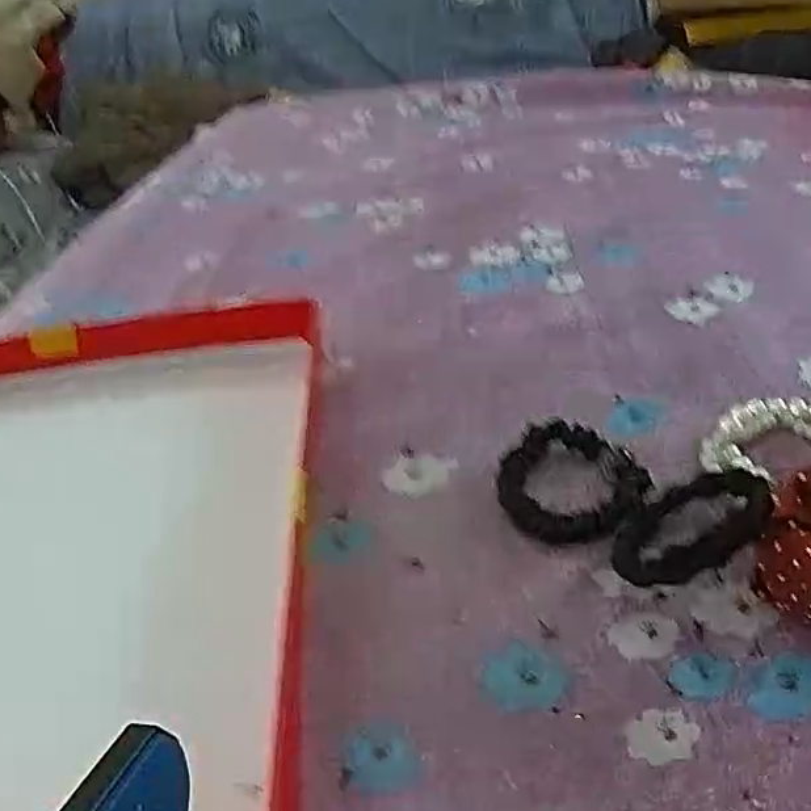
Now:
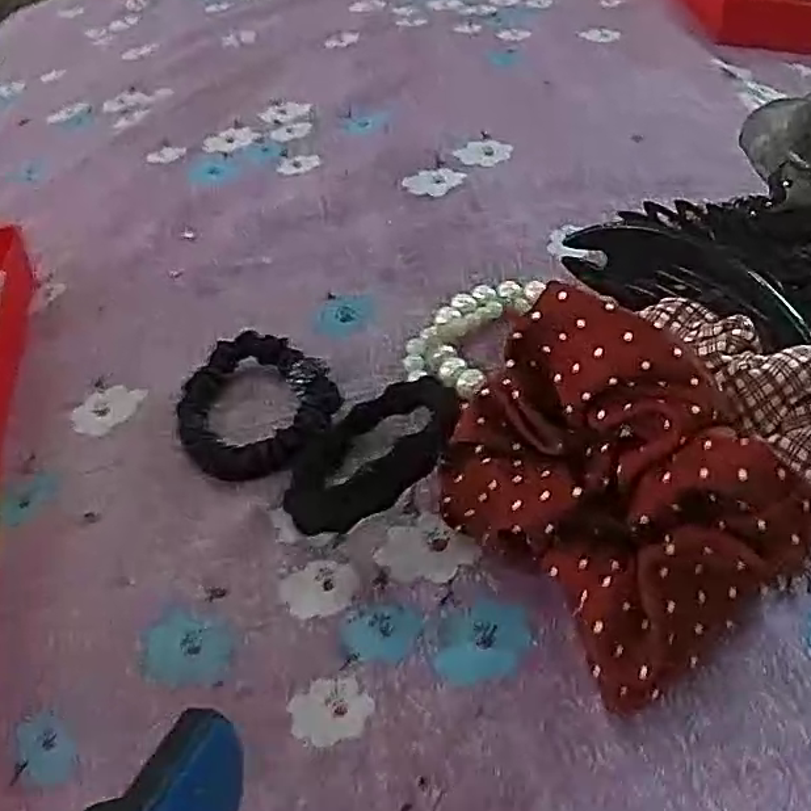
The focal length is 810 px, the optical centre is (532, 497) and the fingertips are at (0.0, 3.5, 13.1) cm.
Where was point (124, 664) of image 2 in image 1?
[462, 689]
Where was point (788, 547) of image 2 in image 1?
out of view
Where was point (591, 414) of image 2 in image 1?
out of view
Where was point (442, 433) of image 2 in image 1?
[762, 511]
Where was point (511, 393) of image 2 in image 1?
out of view
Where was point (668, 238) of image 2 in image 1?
out of view
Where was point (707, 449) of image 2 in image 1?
out of view
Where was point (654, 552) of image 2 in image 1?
out of view
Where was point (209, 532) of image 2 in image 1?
[534, 584]
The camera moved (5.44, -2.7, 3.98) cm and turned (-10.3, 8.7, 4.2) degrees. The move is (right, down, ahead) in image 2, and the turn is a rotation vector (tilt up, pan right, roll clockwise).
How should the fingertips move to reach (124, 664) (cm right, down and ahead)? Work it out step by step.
Match in image 1: (462, 689)
Lens distortion: too large to triangulate
Depth by eye ≈ 19.1 cm
Right of the camera ≈ -10.8 cm
Down from the camera ≈ 4.4 cm
From the fingertips = (right, down, depth) − fingertips = (-10.8, 4.4, 19.1) − (0.0, 3.5, 13.1) = (-10.8, 0.9, 6.0) cm
Would the fingertips close on that exact spot? no
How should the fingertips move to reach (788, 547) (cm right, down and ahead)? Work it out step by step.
Match in image 1: out of view, so can't triangulate
Depth by eye ≈ 16.0 cm
Right of the camera = (x − centre x) × depth / focal length = (788 − 532) × 16.0 / 810 = 5.1 cm
Down from the camera = (y − centre y) × depth / focal length = (547 − 497) × 16.0 / 810 = 1.0 cm
From the fingertips = (right, down, depth) − fingertips = (5.1, 1.0, 16.0) − (0.0, 3.5, 13.1) = (5.1, -2.5, 2.9) cm
Would the fingertips close on that exact spot? no
